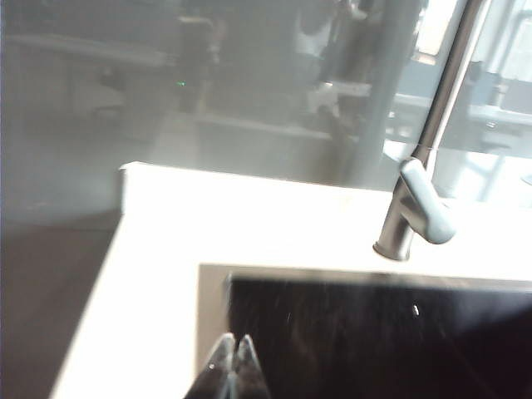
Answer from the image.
Looking at this frame, should the TCP go left to align with the faucet near 416,211? Reply YES or NO. Answer: NO.
What is the projected distance from the fingertips to the faucet near 416,211 along the approach direction (cm)? Answer: About 28 centimeters.
